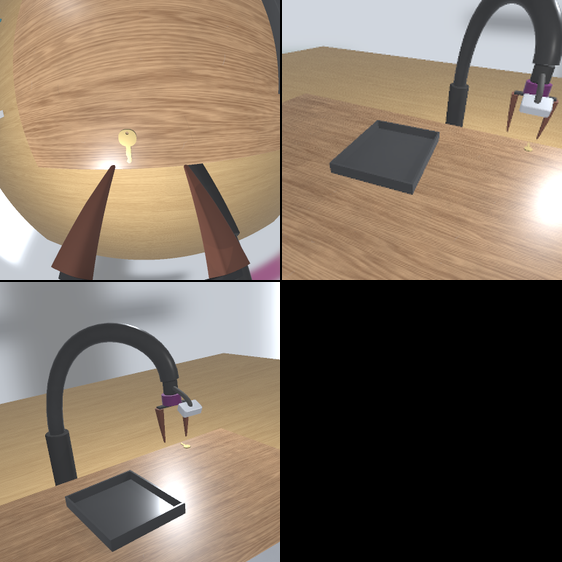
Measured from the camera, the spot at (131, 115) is 14 cm away.
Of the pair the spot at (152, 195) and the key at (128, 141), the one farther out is the spot at (152, 195).
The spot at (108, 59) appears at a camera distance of 12 cm.
